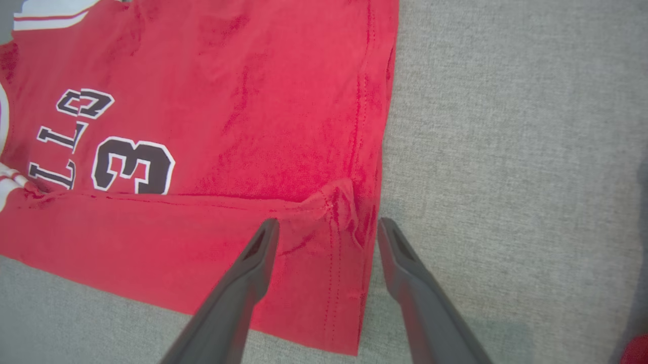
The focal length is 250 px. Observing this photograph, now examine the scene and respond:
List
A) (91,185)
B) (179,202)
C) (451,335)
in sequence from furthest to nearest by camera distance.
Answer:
(91,185), (179,202), (451,335)

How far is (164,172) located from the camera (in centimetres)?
16.7

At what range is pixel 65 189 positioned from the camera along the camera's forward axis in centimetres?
19.1

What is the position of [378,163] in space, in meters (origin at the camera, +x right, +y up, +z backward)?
(0.031, 0.021, -0.137)

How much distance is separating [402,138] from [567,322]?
12.2cm

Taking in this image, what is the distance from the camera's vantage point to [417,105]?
0.458 feet

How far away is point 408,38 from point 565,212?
0.13 meters

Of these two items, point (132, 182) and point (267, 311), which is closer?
point (267, 311)

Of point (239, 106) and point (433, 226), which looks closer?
point (433, 226)

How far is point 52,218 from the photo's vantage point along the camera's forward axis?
0.614 ft

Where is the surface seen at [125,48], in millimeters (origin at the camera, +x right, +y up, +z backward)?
(-153, 119, -187)

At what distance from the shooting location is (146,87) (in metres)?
0.18

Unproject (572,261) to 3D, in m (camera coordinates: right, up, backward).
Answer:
(0.122, -0.029, -0.117)

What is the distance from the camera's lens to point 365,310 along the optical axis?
135 millimetres

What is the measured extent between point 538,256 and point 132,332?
25.5 cm

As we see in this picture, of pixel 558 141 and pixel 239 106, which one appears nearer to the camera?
pixel 558 141

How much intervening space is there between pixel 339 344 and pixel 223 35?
206 mm

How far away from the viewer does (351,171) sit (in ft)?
0.46

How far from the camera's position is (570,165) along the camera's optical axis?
4.77 inches

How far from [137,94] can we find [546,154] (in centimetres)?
26.1

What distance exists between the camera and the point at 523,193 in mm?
124

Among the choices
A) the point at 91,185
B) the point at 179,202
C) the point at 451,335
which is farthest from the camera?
the point at 91,185

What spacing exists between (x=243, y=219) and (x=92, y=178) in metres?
0.14
